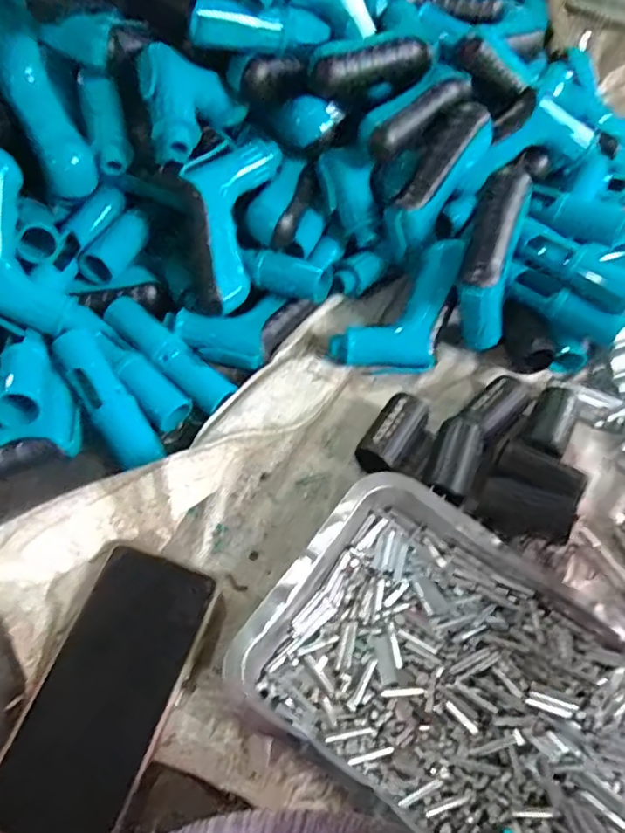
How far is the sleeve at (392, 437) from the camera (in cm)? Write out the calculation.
Opposite edges: (396, 393), (396, 470)
Actual size ~ 5.8 cm
Size in pixels = 470 - 393 = 77 px
Focal length ~ 610 px
Distance = focal length * actual size / size in pixels = 610 * 5.8 / 77 = 45.9 cm
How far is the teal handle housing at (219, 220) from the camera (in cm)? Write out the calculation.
Opposite edges: (254, 138), (211, 313)
Actual size ~ 14.4 cm
Size in pixels = sqrt((254 - 211)**2 + (313 - 138)**2) = 180 px
Distance = focal length * actual size / size in pixels = 610 * 14.4 / 180 = 48.8 cm
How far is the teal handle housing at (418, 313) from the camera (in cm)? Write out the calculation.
Opposite edges: (336, 362), (464, 242)
Actual size ~ 14.4 cm
Size in pixels = sqrt((464 - 336)**2 + (362 - 242)**2) = 175 px
Distance = focal length * actual size / size in pixels = 610 * 14.4 / 175 = 50.2 cm
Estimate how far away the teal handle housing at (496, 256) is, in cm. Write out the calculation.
Opposite edges: (510, 165), (471, 350)
Actual size ~ 15.2 cm
Size in pixels = sqrt((510 - 471)**2 + (350 - 165)**2) = 189 px
Distance = focal length * actual size / size in pixels = 610 * 15.2 / 189 = 49.1 cm
